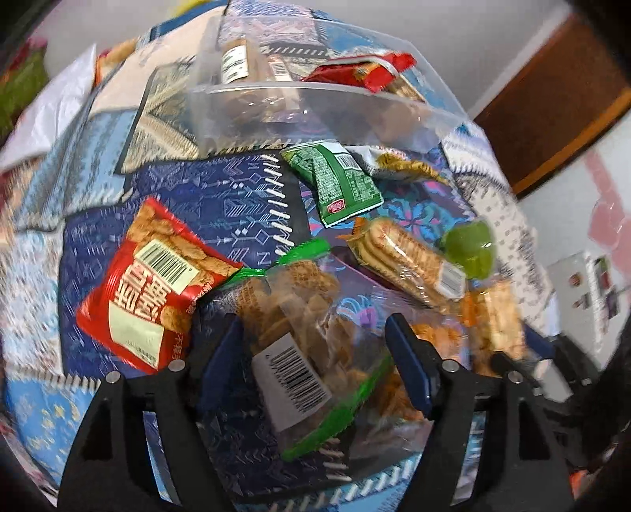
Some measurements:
**distance from camera to the surface at column 426, row 240 (mm)? Answer in a sentence.**
The surface at column 426, row 240 appears at a camera distance of 192 mm.

**The surface at column 411, row 163 is how far from the camera (mm)? Answer in a sentence.**
Along the camera's viewing axis, the surface at column 411, row 163 is 165 mm out.

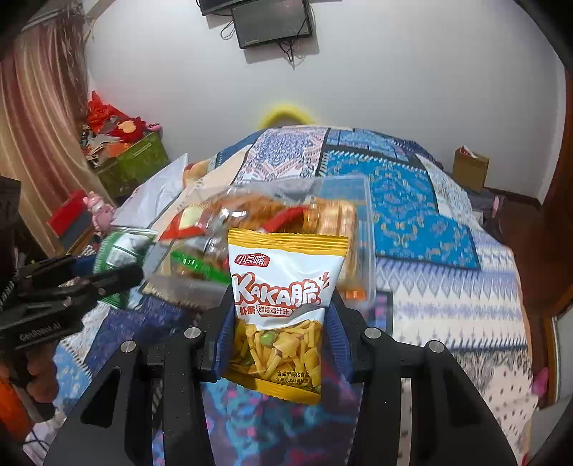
**distance from camera to the surface at column 221, row 203 (mm)? Answer in a sentence.**
The surface at column 221, row 203 appears at a camera distance of 240 mm.

**The surface at column 216, row 269 is how far from the camera (mm)? Answer in a sentence.**
Along the camera's viewing axis, the surface at column 216, row 269 is 226 mm out.

